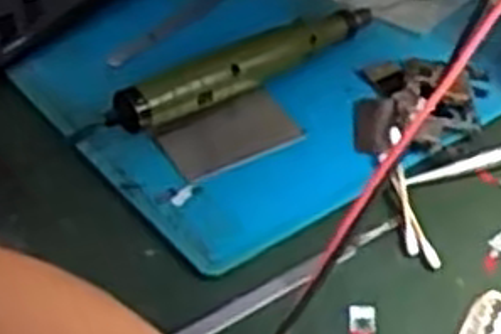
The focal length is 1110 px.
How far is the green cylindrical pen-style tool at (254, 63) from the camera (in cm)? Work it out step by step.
Edge pixels: (105, 122), (370, 15)
Physical size across the line of sight ≈ 14.5 cm
Size in pixels = √((370 − 105)² + (122 − 15)²) = 286 px
Distance = focal length × physical size / size in pixels = 1110 × 14.5 / 286 = 56.3 cm
